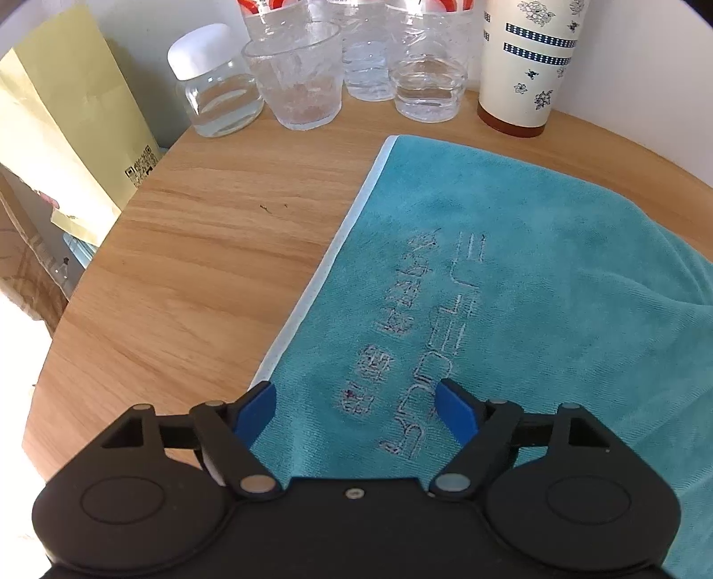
What is the depth value of pixel (x=608, y=372)? Answer: 0.147 meters
Need the closer of pixel (x=342, y=494) and pixel (x=380, y=230) to the camera. Answer: pixel (x=342, y=494)
How far is pixel (x=502, y=416) to pixel (x=487, y=279)? Answer: 0.109 meters
Compare the depth of pixel (x=487, y=279) and pixel (x=206, y=186); which is closer to the camera? Answer: pixel (x=487, y=279)
depth from camera for pixel (x=502, y=416) Answer: 0.091 meters
Quick one: depth of pixel (x=312, y=332)? Answer: 0.181 meters
